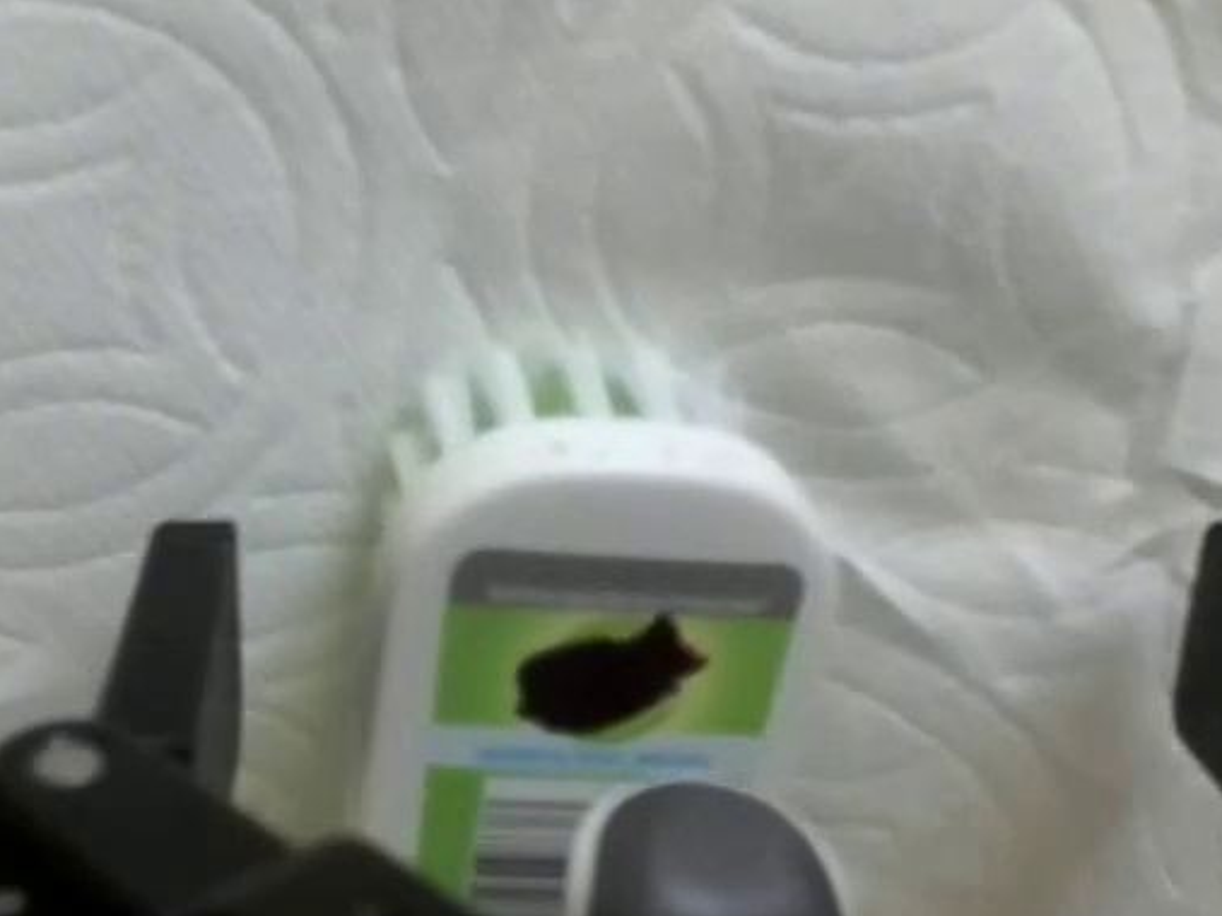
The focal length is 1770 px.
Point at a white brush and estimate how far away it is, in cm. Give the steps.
Position in the image: (603, 671)
Edges: (387, 629), (791, 663)
Apparent size = √((791 − 387)² + (663 − 629)²) = 405 px
Physical size ≈ 3.4 cm
Depth = focal length × physical size ÷ apparent size = 1770 × 3.4 ÷ 405 = 14.9 cm
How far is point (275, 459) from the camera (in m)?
0.165
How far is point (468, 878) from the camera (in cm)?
15.4
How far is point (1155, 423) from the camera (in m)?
0.159
